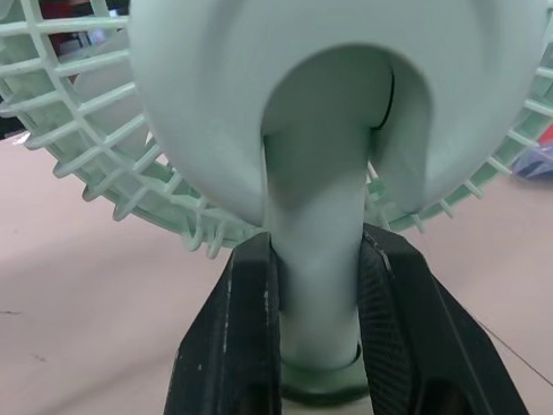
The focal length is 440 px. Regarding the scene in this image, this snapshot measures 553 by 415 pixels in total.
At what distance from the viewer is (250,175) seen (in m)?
0.061

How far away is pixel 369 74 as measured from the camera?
0.201 ft

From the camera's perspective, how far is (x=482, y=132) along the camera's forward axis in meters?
0.061

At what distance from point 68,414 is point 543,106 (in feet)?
0.800

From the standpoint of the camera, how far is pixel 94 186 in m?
0.086

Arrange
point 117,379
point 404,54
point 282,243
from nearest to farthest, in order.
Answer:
point 404,54 < point 282,243 < point 117,379

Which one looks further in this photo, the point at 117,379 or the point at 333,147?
the point at 117,379

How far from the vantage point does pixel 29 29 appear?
0.074m

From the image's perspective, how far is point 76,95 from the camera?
3.16 inches

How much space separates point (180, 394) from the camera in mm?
61

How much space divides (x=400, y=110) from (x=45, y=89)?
0.062 meters

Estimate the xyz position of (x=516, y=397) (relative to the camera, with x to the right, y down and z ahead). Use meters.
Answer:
(0.032, 0.026, 0.060)

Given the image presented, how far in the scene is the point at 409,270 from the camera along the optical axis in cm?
6.8

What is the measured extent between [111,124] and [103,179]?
10mm

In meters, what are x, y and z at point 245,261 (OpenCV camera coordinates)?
(-0.005, 0.009, 0.072)

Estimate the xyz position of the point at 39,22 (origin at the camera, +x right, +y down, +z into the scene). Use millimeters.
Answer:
(-40, -31, 74)

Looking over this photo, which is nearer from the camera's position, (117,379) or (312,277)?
(312,277)

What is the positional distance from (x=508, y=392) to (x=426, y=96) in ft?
0.136

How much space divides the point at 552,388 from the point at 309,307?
18.0cm

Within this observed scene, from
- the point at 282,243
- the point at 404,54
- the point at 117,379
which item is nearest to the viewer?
the point at 404,54

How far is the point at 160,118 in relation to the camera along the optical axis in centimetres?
5.7
